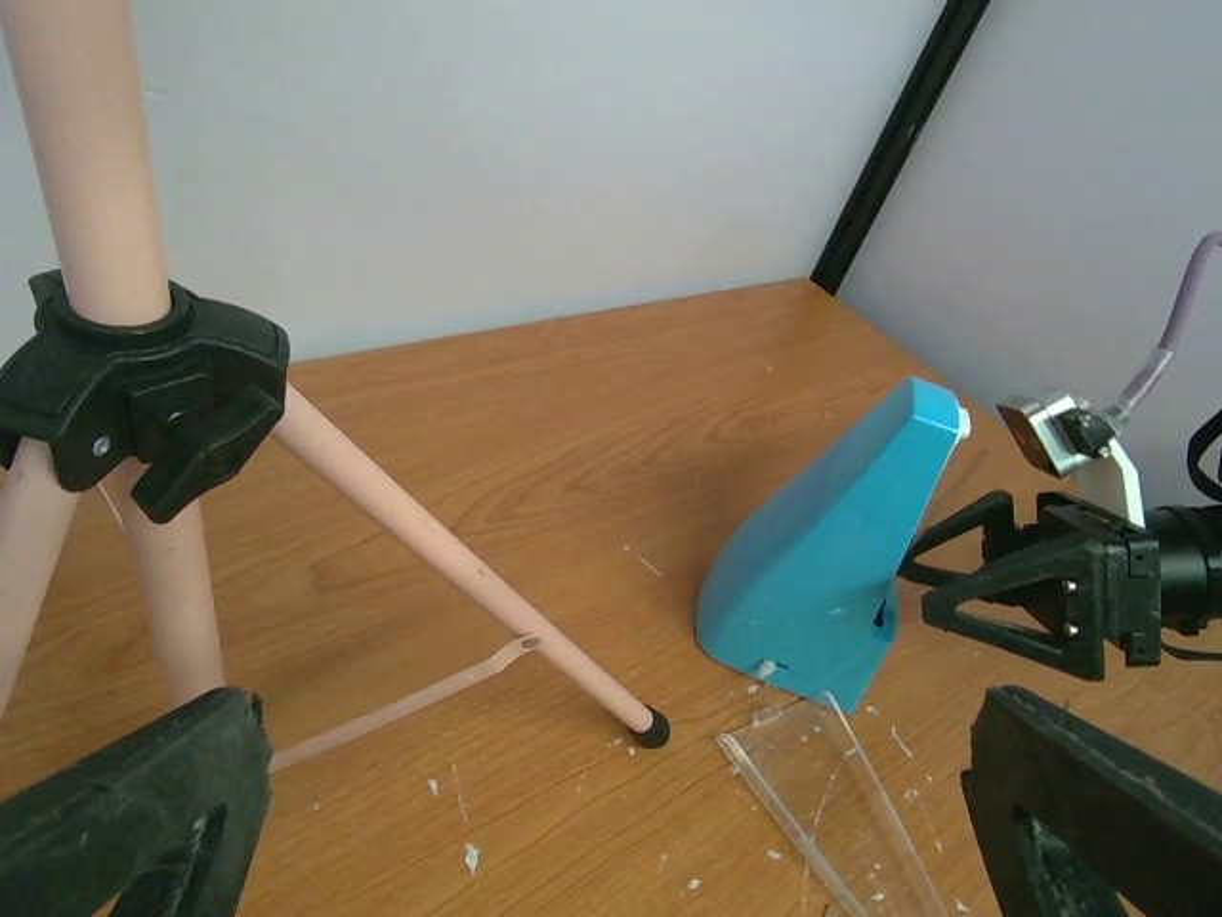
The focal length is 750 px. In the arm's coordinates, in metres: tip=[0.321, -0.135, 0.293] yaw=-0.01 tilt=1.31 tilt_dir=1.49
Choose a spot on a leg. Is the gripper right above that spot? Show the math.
Leg: at (35, 511)
Going straight down, the gripper lands: below the image
Gap right in the image: about -0.114 m
Gap up in the image: about 0.060 m
Image right, in the arm's axes = (cos(yaw), sin(yaw)) = (cos(-0.01), sin(-0.01)) = (1.000, -0.010)
Image up, in the arm's axes = (-sin(yaw), cos(yaw)) = (0.010, 1.000)
Move = gap right * image right + gap up * image up = -0.114 * (1.000, -0.010) + 0.060 * (0.010, 1.000) = (-0.113, 0.061) m
New position = tip + move = (0.321, -0.135) + (-0.113, 0.061) = (0.208, -0.074) m
Length of the move = sqrt((-0.113)^2 + 0.061^2) = 0.128 m
Lined up (within 0.02 m)? 0.128 >= 0.02, so no
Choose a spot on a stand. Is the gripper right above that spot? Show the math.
Stand: at (146, 386)
Going straight down, the gripper lands: below the image
Gap right in the image: about -0.096 m
Gap up in the image: about 0.078 m
Image right, in the arm's axes = (cos(yaw), sin(yaw)) = (cos(-0.01), sin(-0.01)) = (1.000, -0.010)
Image up, in the arm's axes = (-sin(yaw), cos(yaw)) = (0.010, 1.000)
Move = gap right * image right + gap up * image up = -0.096 * (1.000, -0.010) + 0.078 * (0.010, 1.000) = (-0.095, 0.079) m
New position = tip + move = (0.321, -0.135) + (-0.095, 0.079) = (0.226, -0.056) m
Length of the move = sqrt((-0.095)^2 + 0.079^2) = 0.124 m
Lined up (within 0.02 m)? 0.124 >= 0.02, so no
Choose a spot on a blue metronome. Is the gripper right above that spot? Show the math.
Blue metronome: at (795, 610)
Going straight down, the gripper lands: below the image
Gap right in the image: about 0.164 m
Gap up in the image: about 0.225 m
Image right, in the arm's axes = (cos(yaw), sin(yaw)) = (cos(-0.01), sin(-0.01)) = (1.000, -0.010)
Image up, in the arm's axes = (-sin(yaw), cos(yaw)) = (0.010, 1.000)
Move = gap right * image right + gap up * image up = 0.164 * (1.000, -0.010) + 0.225 * (0.010, 1.000) = (0.166, 0.223) m
New position = tip + move = (0.321, -0.135) + (0.166, 0.223) = (0.487, 0.088) m
Length of the move = sqrt(0.166^2 + 0.223^2) = 0.278 m
Lined up (within 0.02 m)? 0.278 >= 0.02, so no
